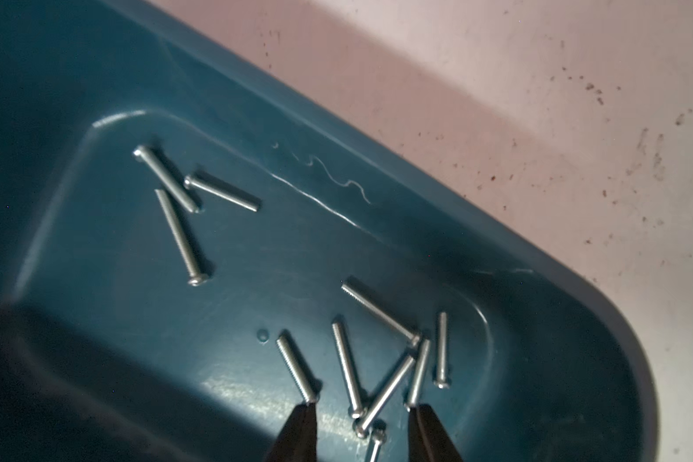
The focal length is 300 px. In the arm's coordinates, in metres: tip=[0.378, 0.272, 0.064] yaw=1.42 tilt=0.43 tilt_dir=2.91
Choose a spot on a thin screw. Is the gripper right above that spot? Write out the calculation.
Thin screw: at (196, 277)
Spot straight below the gripper: (370, 362)
Offset right in the image: about -0.081 m
Offset up in the image: about 0.038 m
Image right, in the arm's axes = (cos(yaw), sin(yaw)) = (cos(1.42), sin(1.42)) = (0.150, 0.989)
Image up, in the arm's axes = (-sin(yaw), cos(yaw)) = (-0.989, 0.150)
Move = offset right * image right + offset up * image up = -0.081 * (0.150, 0.989) + 0.038 * (-0.989, 0.150) = (-0.050, -0.074) m
New position = tip + move = (0.378, 0.272) + (-0.050, -0.074) = (0.328, 0.198) m
Distance to move = sqrt((-0.050)^2 + (-0.074)^2) = 0.089 m
Lined up (within 0.02 m)? 0.089 >= 0.02, so no
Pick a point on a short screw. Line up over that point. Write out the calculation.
Short screw: at (191, 182)
Spot straight below the gripper: (370, 362)
Offset right in the image: about -0.081 m
Offset up in the image: about 0.079 m
Image right, in the arm's axes = (cos(yaw), sin(yaw)) = (cos(1.42), sin(1.42)) = (0.150, 0.989)
Image up, in the arm's axes = (-sin(yaw), cos(yaw)) = (-0.989, 0.150)
Move = offset right * image right + offset up * image up = -0.081 * (0.150, 0.989) + 0.079 * (-0.989, 0.150) = (-0.090, -0.068) m
New position = tip + move = (0.378, 0.272) + (-0.090, -0.068) = (0.288, 0.204) m
Distance to move = sqrt((-0.090)^2 + (-0.068)^2) = 0.113 m
Lined up before moving (within 0.02 m)? 0.113 >= 0.02, so no
